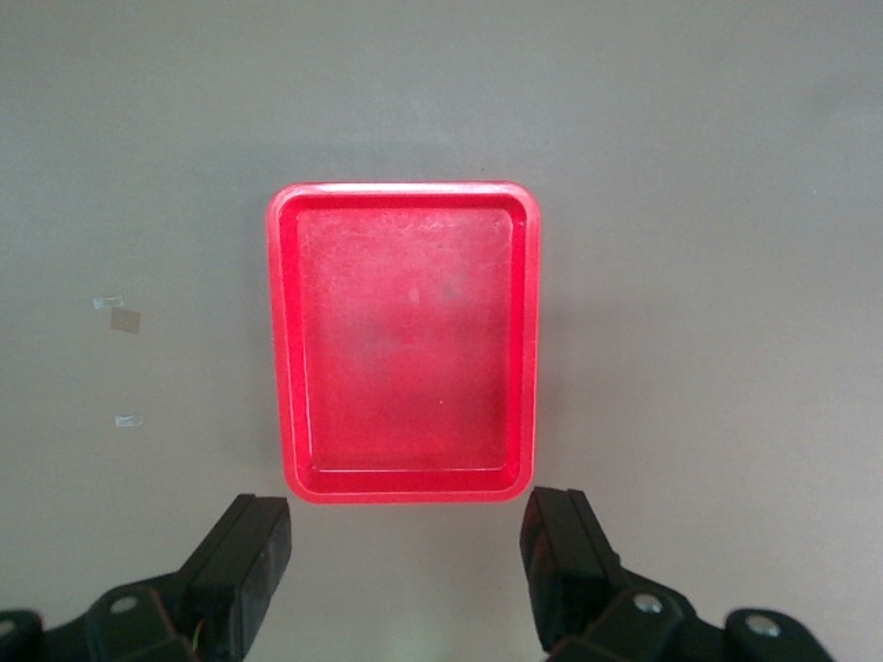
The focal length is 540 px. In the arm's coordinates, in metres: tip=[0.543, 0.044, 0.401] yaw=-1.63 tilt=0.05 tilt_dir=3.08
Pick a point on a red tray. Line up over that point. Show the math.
Red tray: at (289, 344)
Spot straight below the gripper: (430, 325)
Offset right in the picture: about -0.144 m
Offset up in the picture: about -0.015 m
Picture right, in the arm's axes = (cos(yaw), sin(yaw)) = (cos(-1.63), sin(-1.63)) = (-0.059, -0.998)
Picture up, in the arm's axes = (-sin(yaw), cos(yaw)) = (0.998, -0.059)
Move = offset right * picture right + offset up * picture up = -0.144 * (-0.059, -0.998) + (-0.015) * (0.998, -0.059) = (-0.006, 0.145) m
Goal = tip + move = (0.543, 0.044) + (-0.006, 0.145) = (0.537, 0.189) m
Length of the move = sqrt((-0.006)^2 + 0.145^2) = 0.145 m
Already lined up (within 0.02 m)? 0.145 >= 0.02, so no
